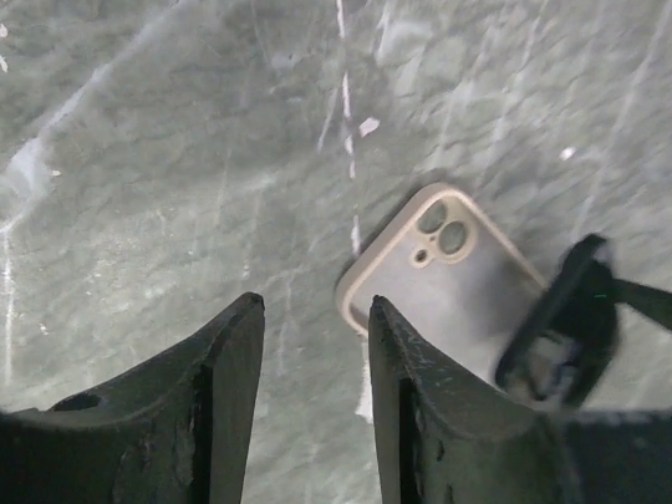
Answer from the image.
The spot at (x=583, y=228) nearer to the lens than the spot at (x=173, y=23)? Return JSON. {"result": false}
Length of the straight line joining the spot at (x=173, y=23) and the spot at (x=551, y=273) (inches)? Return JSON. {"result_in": 8.9}
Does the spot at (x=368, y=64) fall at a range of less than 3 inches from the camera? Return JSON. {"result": false}
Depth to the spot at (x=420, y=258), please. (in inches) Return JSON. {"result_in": 9.8}
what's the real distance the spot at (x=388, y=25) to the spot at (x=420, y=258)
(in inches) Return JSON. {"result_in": 4.1}
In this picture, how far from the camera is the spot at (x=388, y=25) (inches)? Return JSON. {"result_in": 7.9}
